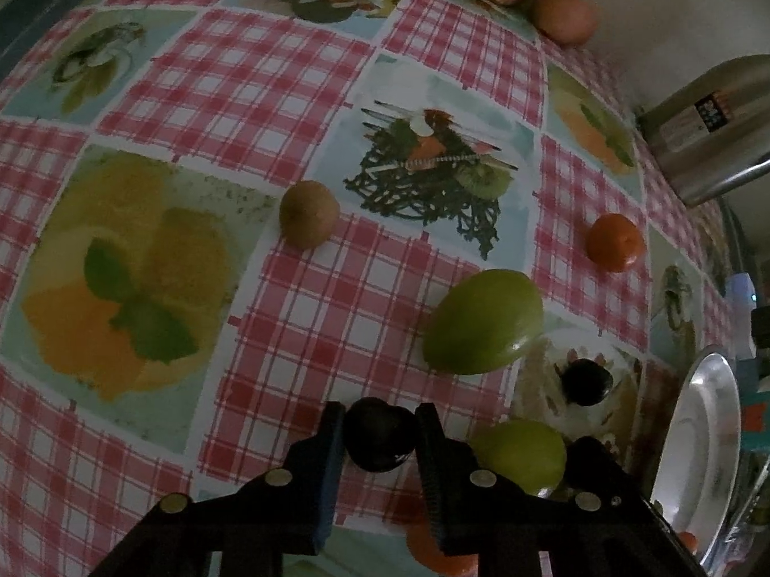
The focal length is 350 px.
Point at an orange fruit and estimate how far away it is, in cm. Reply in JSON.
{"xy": [614, 244], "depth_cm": 16.5}
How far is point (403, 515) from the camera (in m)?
0.133
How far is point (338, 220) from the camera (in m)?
0.147
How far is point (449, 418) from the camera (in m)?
0.146
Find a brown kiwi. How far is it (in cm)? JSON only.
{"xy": [308, 210], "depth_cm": 12.3}
